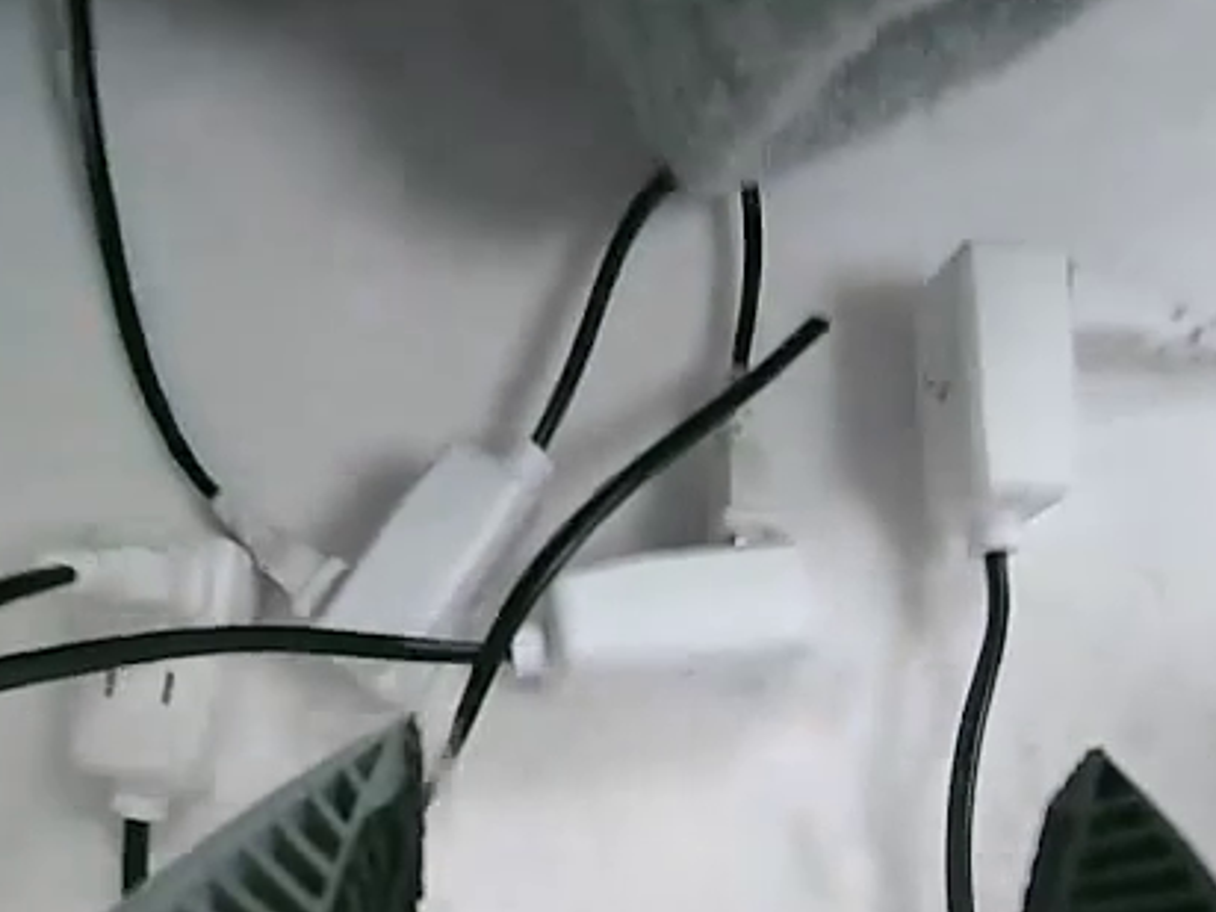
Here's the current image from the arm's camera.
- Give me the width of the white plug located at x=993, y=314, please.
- 30 mm
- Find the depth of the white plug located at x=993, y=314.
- 255 mm
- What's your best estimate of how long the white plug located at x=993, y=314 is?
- 58 mm
